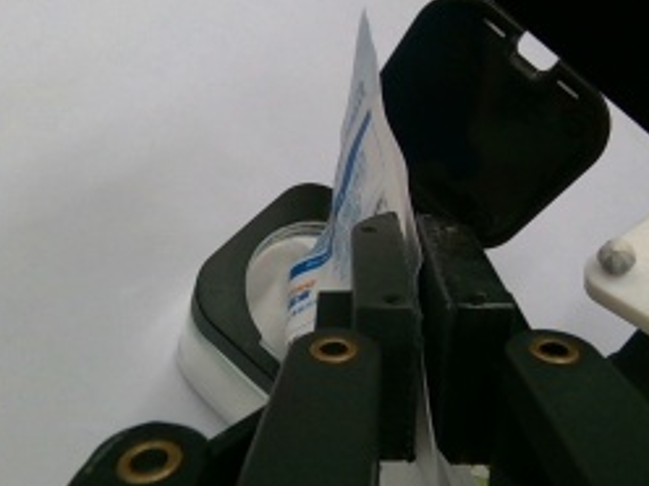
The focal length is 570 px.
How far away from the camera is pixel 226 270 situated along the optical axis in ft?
0.62

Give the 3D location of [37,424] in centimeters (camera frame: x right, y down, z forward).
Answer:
(-11.1, 7.1, 22.4)

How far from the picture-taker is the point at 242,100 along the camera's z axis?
13.03 inches

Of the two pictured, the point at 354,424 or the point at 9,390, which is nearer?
the point at 354,424

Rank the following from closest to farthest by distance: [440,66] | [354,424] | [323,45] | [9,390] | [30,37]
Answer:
[354,424] < [440,66] < [9,390] < [30,37] < [323,45]

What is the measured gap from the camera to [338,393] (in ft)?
0.22

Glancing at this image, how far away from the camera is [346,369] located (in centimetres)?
7.0

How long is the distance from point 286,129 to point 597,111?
0.643ft

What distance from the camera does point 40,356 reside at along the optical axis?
235 mm

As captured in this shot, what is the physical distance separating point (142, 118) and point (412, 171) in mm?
164

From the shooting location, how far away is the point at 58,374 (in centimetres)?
23.4

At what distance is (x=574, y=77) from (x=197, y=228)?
0.19 meters

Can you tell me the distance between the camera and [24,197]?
265 millimetres

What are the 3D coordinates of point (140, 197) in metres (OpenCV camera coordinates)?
(-0.090, -0.022, 0.283)

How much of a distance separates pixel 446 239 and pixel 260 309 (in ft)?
0.32

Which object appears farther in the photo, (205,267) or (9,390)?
(9,390)

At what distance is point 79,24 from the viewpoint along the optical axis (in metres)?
0.32
